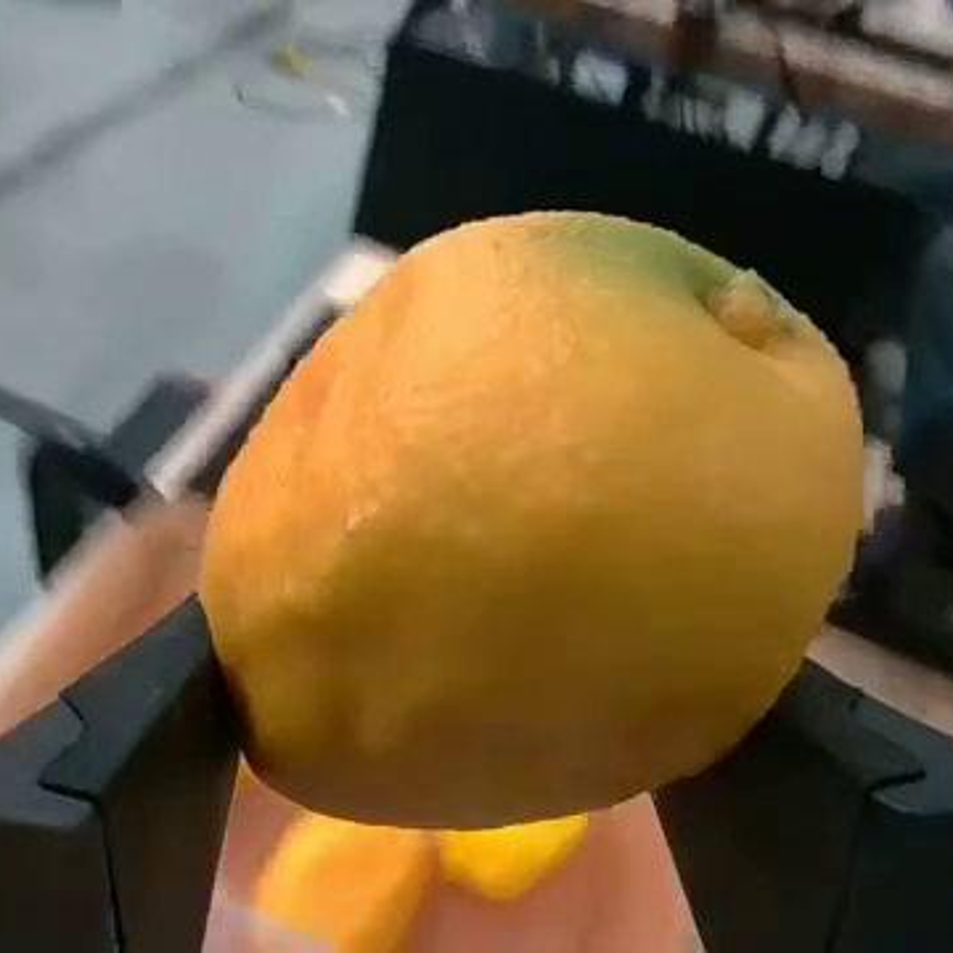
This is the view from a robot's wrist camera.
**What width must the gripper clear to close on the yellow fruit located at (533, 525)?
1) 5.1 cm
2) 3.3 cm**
1)

